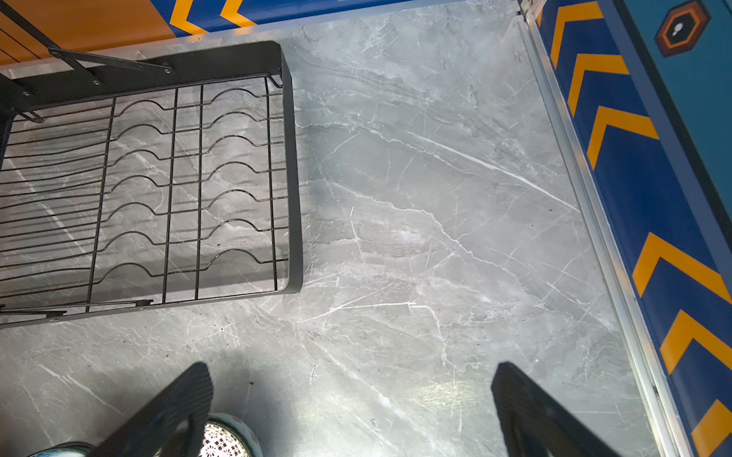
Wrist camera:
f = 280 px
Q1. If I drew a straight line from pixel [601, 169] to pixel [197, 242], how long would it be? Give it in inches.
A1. About 21.5 in apart.

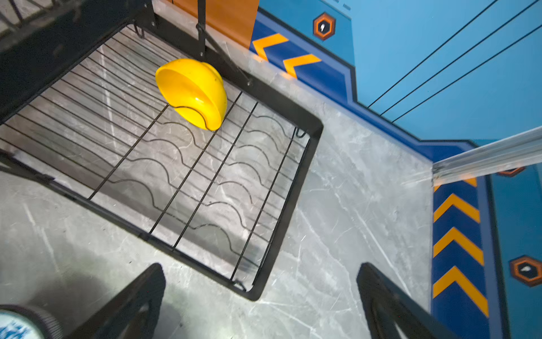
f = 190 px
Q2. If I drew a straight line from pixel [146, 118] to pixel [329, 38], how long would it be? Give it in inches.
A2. About 14.8 in apart.

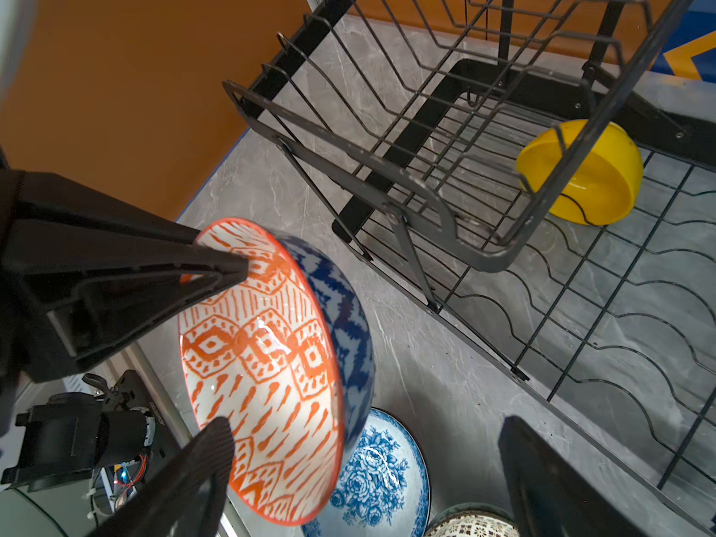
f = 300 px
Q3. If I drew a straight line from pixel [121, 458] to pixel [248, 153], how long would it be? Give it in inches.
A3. About 19.0 in apart.

